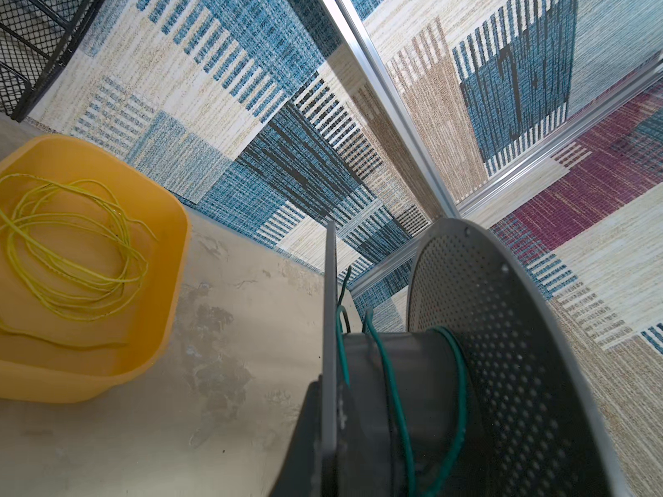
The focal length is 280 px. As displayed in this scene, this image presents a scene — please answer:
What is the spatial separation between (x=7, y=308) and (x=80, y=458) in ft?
0.429

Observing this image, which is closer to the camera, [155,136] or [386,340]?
[386,340]

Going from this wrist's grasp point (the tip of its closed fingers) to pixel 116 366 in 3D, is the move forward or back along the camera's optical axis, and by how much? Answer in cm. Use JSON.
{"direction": "forward", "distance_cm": 17.2}

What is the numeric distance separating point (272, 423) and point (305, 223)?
0.402 metres

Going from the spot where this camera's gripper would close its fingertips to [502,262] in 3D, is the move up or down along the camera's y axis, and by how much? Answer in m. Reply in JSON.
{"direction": "up", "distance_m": 0.044}

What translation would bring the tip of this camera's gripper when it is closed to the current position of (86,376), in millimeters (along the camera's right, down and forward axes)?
(-172, 36, 103)

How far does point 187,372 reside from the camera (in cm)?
32.7

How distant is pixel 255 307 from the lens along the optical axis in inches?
19.24

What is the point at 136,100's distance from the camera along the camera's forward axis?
0.388m

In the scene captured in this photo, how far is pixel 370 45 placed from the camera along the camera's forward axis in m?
0.386

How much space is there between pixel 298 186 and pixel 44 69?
0.385 metres

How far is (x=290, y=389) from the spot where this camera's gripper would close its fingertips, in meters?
0.389

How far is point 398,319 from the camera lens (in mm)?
835

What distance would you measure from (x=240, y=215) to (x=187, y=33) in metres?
0.304

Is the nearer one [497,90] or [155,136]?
[155,136]

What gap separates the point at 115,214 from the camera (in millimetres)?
340

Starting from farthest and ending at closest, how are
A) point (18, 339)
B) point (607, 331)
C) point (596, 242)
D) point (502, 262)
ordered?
1. point (596, 242)
2. point (607, 331)
3. point (18, 339)
4. point (502, 262)

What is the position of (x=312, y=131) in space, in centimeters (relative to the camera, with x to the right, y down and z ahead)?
(-3.6, -20.5, 51.5)

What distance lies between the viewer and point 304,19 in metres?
0.386

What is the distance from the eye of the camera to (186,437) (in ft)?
0.950

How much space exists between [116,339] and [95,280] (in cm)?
6.6

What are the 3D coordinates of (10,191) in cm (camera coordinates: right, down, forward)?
(-29.7, -4.9, 25.4)

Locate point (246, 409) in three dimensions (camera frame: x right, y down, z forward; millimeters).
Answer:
(-110, 193, 364)

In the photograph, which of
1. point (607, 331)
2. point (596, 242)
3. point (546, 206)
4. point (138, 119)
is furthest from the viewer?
point (546, 206)

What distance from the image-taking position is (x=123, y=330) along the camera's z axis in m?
0.294

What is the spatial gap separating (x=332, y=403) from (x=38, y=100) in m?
0.398

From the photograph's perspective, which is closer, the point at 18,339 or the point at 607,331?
the point at 18,339
